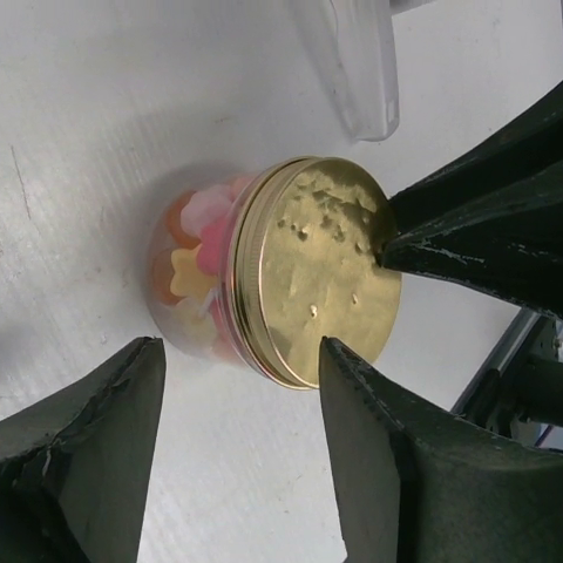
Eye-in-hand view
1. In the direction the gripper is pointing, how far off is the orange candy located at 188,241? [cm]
4.9 cm.
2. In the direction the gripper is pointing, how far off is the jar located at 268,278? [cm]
2.2 cm.
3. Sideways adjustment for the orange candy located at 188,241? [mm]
Left: 19 mm.
